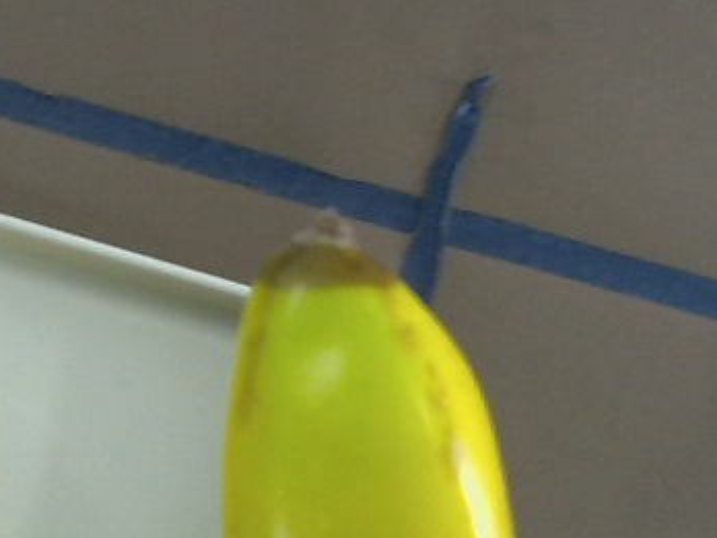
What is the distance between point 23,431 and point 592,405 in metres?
0.143

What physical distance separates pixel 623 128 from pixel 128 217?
0.425 ft

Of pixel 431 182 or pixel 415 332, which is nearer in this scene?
pixel 415 332

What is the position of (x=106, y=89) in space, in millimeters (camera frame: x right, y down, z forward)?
(-65, -46, 244)

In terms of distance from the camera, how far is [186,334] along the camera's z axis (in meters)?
0.239

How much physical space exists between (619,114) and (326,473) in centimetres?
15.3

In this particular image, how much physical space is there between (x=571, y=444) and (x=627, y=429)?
0.015 metres

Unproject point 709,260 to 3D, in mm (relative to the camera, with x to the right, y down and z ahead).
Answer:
(91, -2, 250)

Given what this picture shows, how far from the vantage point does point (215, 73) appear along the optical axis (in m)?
0.246

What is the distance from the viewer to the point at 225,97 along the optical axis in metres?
0.246

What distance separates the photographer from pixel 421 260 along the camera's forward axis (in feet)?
0.807

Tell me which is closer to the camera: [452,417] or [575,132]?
[452,417]

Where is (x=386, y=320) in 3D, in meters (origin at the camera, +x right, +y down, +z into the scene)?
(0.004, 0.008, 0.155)

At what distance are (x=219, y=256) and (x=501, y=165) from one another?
0.076m

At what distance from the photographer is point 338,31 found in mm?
248

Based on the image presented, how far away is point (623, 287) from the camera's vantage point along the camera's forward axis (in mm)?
248

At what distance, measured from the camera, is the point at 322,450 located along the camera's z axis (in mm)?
135

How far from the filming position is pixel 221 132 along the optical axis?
0.245 meters

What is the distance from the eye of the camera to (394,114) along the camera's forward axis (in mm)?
247

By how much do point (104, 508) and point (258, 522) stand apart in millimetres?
112

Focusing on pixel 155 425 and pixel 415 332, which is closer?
pixel 415 332
